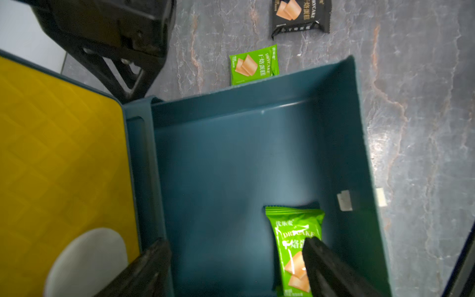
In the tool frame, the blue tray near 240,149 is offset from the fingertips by 0.00 metres to the right, 0.01 metres up and 0.10 metres forward.
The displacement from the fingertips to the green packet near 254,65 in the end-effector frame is 0.03 metres to the right, 0.08 metres up and 0.21 metres forward.
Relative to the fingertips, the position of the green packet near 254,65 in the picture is higher.
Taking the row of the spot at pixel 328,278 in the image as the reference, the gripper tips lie above it.
